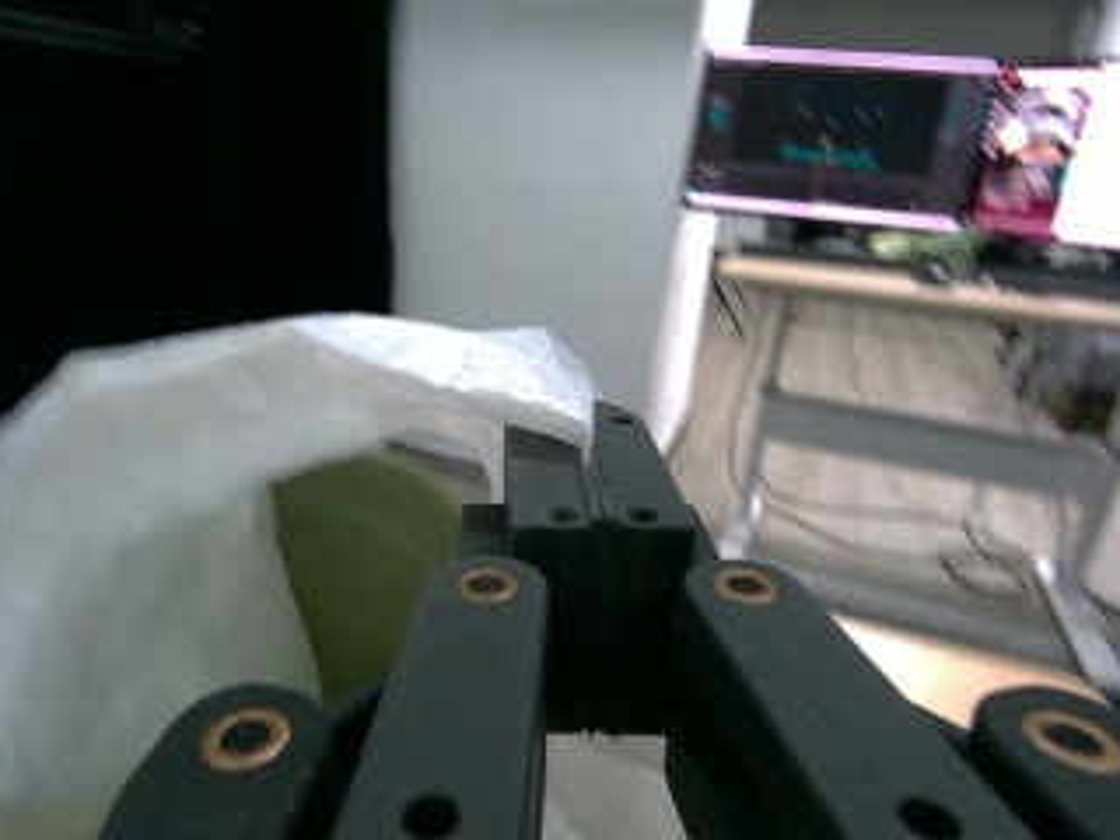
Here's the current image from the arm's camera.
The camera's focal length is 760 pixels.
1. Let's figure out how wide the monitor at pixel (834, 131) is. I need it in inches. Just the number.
13.7
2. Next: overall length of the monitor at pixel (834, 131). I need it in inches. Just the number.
23.1
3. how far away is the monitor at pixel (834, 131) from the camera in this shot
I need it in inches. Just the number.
65.4
